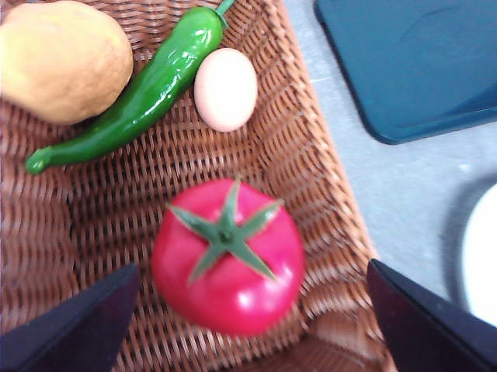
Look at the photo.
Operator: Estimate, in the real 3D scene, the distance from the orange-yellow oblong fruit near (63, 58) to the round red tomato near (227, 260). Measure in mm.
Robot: 136 millimetres
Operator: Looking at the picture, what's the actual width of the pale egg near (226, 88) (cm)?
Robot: 4.3 centimetres
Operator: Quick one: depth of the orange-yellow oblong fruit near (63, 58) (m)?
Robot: 0.186 metres
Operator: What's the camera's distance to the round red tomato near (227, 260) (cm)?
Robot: 16.7 centimetres
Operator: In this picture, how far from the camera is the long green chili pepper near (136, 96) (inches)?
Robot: 9.2 inches
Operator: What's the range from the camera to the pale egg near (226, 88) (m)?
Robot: 0.232 metres
